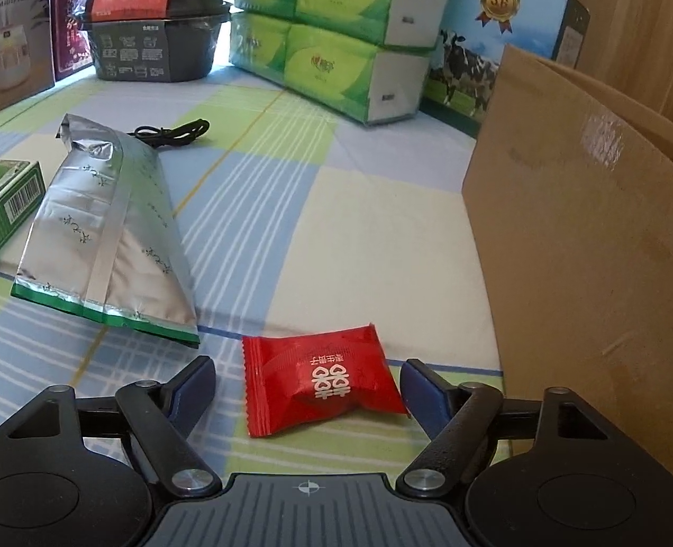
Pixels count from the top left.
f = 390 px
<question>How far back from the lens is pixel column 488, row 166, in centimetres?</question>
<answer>25.6 centimetres.</answer>
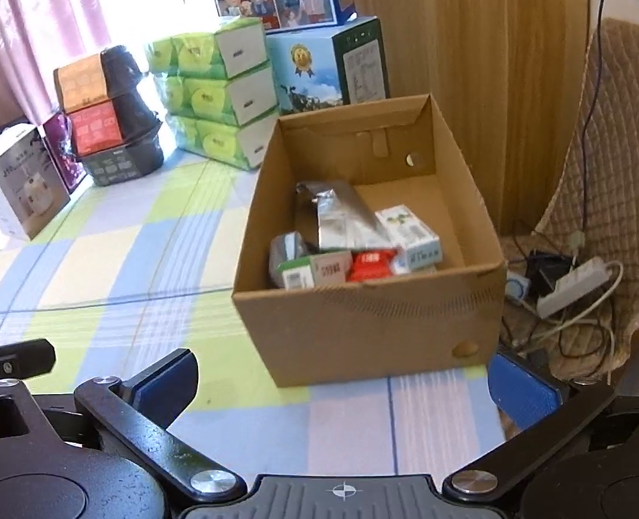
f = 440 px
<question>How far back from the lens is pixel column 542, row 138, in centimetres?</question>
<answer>92.3 centimetres.</answer>
